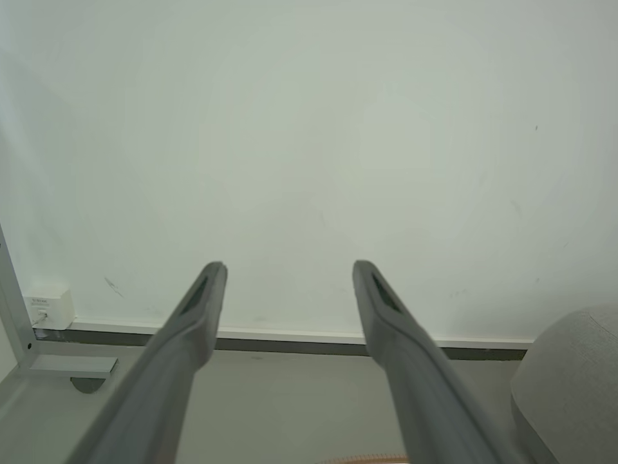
I'd like to know the distance between the surface at (352, 126) and the surface at (168, 62). Report lengths in inches.
Answer: 13.9
Quick one: depth of the surface at (352, 126) in inches?
Answer: 24.3
the surface at (441, 435) further than 5 inches from cam
(yes/no)
Answer: No
What's the straight distance from the surface at (183, 73) over to the surface at (530, 438) in inches?
Answer: 36.6
